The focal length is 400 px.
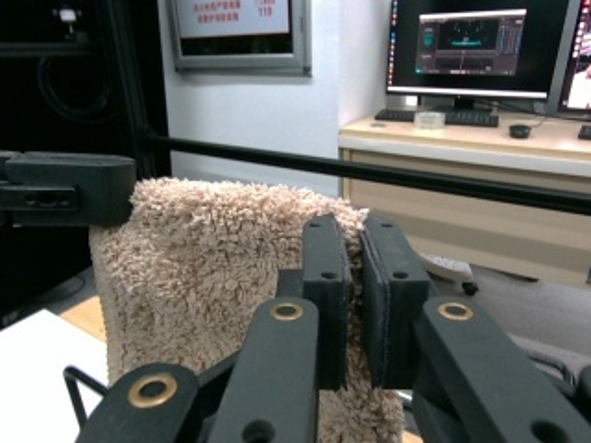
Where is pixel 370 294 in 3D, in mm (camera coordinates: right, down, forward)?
(17, 16, 89)

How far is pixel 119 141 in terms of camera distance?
5.232 feet

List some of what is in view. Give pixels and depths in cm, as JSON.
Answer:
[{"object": "towel", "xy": [200, 268], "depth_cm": 15.3}]

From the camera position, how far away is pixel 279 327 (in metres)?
0.066

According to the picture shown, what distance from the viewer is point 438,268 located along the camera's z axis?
1.753 meters

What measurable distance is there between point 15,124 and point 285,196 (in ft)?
4.930

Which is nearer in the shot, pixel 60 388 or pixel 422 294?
pixel 422 294

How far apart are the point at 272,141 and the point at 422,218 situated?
2.046ft

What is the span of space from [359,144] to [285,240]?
1.260 m

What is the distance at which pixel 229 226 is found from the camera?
0.149 metres

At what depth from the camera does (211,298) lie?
152 millimetres

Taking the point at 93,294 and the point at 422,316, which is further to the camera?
the point at 93,294

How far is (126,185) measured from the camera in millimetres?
161

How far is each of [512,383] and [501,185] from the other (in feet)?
3.052

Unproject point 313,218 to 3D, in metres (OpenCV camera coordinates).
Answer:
(0.005, -0.001, 0.117)

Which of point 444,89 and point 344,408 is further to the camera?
point 444,89

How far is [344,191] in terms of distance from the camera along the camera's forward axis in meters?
1.455

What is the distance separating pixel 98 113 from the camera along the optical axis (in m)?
1.511
